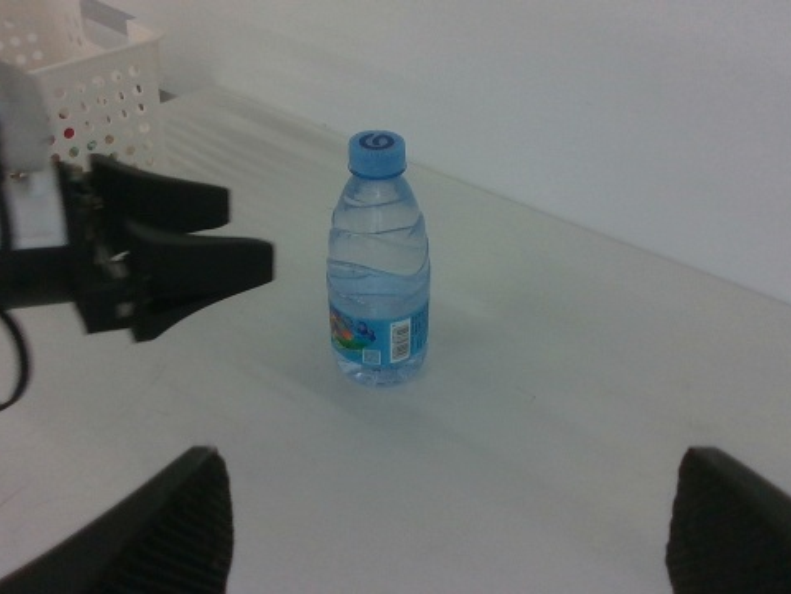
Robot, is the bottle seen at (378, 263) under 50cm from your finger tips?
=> yes
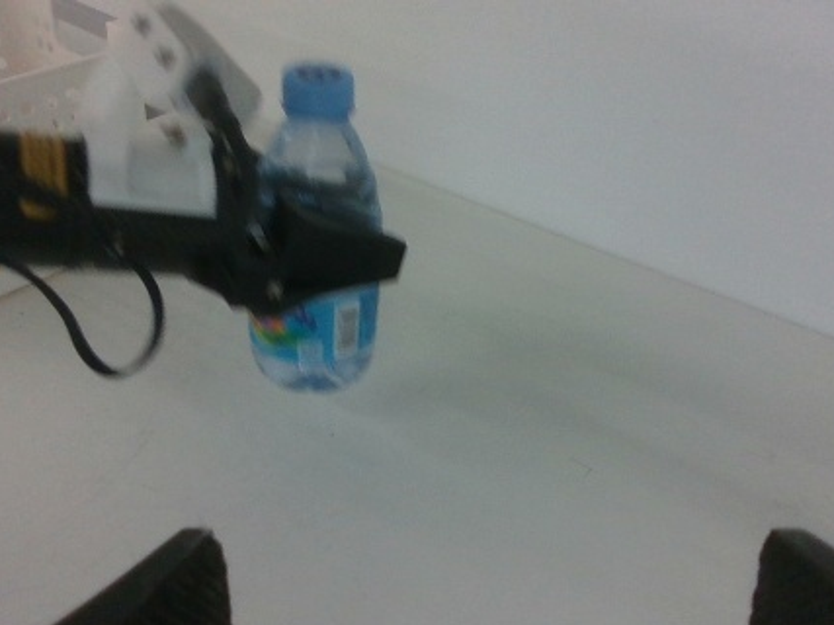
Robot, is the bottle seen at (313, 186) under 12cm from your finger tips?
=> no
